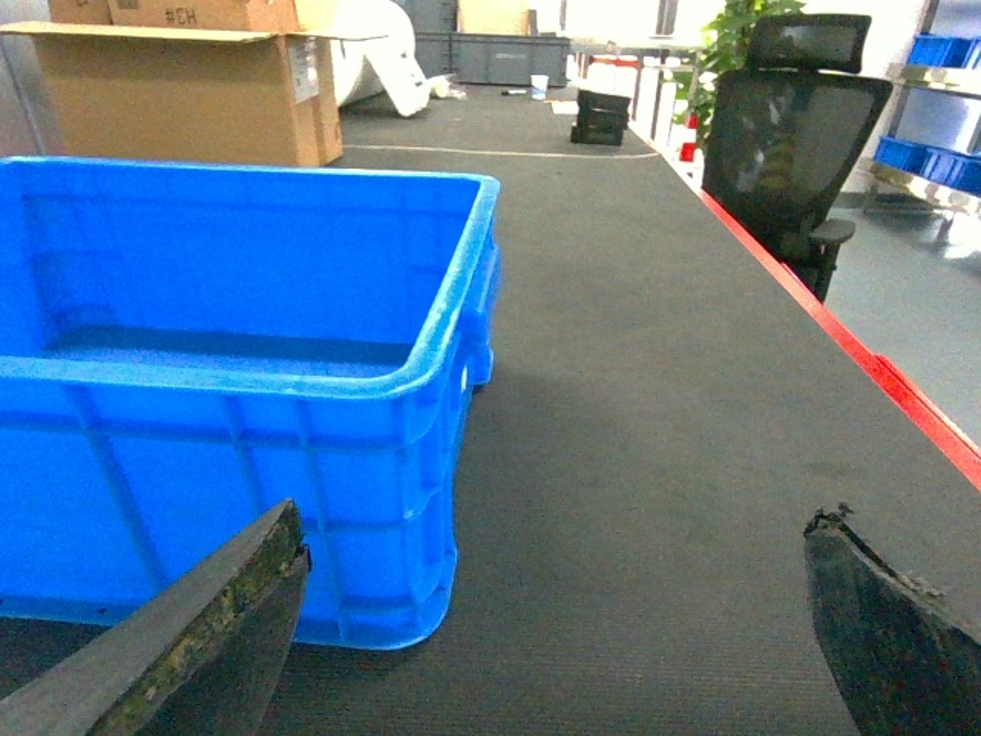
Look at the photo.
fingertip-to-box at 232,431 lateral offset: 4.7 inches to the left.
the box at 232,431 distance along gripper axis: 4.8 inches.
